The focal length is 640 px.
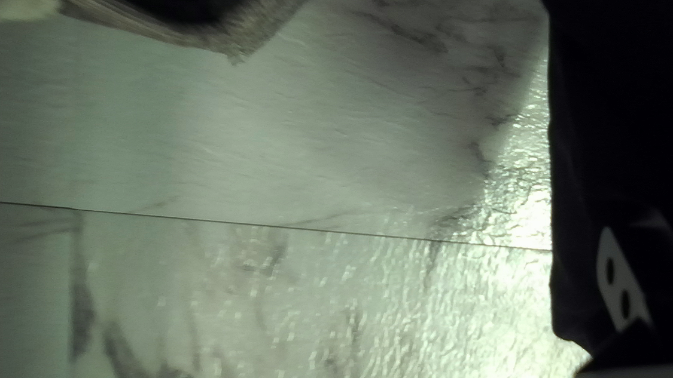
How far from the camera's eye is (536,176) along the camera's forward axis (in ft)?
1.129

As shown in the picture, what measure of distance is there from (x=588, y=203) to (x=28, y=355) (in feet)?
0.949

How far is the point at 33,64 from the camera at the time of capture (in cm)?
30.3

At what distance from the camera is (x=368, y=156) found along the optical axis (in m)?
0.330

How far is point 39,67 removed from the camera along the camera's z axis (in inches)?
11.98

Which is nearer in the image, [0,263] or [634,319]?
[634,319]

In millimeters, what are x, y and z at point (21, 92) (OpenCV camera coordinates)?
(-136, -41, 305)

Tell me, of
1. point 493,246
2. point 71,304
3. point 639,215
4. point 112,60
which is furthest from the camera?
point 493,246

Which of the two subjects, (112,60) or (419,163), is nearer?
(112,60)

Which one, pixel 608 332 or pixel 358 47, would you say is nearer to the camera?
pixel 608 332

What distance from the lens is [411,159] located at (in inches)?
13.12

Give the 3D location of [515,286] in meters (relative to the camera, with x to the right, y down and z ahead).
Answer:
(0.102, 0.056, 0.357)

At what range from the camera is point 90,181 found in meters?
0.317

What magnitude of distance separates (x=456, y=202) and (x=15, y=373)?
0.235m

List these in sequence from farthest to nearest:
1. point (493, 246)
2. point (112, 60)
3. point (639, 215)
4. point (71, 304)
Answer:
point (493, 246) → point (71, 304) → point (112, 60) → point (639, 215)

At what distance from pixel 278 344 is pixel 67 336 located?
102 millimetres

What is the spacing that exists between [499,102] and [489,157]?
30 millimetres

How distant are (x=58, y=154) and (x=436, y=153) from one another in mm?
178

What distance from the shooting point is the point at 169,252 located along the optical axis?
1.081 ft

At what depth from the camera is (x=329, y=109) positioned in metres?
0.323

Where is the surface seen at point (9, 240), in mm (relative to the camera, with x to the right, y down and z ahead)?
(-149, 25, 319)

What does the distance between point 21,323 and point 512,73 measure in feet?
0.892

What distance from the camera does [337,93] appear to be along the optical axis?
322 millimetres
